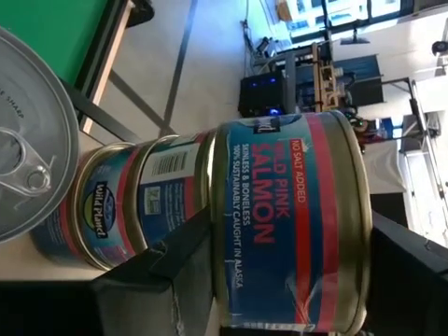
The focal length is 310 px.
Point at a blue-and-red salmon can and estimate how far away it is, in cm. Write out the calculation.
Position in the image: (292, 210)
Endpoints: (216, 223), (371, 223)
Apparent size = 371 - 216 = 155 px
Real size: about 4.3 cm
Distance from the camera = focal length * real size / apparent size = 310 * 4.3 / 155 = 8.6 cm
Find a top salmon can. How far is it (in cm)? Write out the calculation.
Position in the image: (21, 126)
Endpoints: (21, 42), (21, 233)
Apparent size = 233 - 42 = 191 px
Real size: about 7.8 cm
Distance from the camera = focal length * real size / apparent size = 310 * 7.8 / 191 = 12.7 cm
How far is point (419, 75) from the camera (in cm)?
432.7
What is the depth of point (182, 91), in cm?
220.7
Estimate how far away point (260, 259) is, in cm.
8.6
